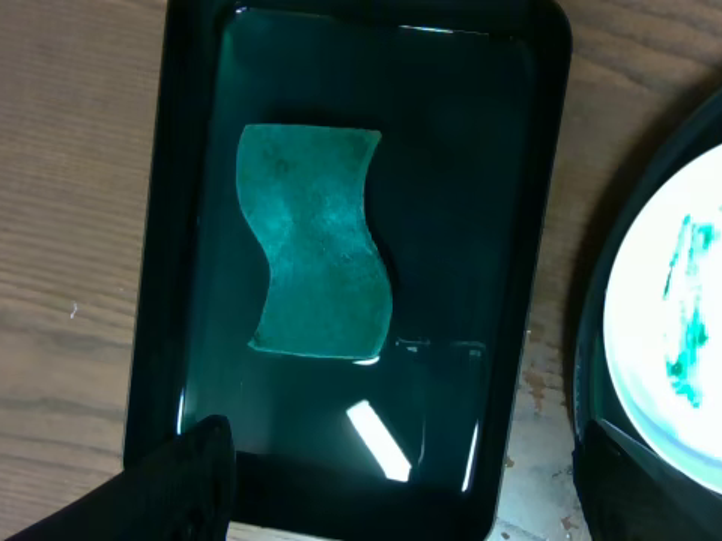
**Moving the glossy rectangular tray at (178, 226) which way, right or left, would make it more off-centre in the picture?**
Left.

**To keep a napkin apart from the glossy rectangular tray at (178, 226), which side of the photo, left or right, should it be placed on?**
Right.

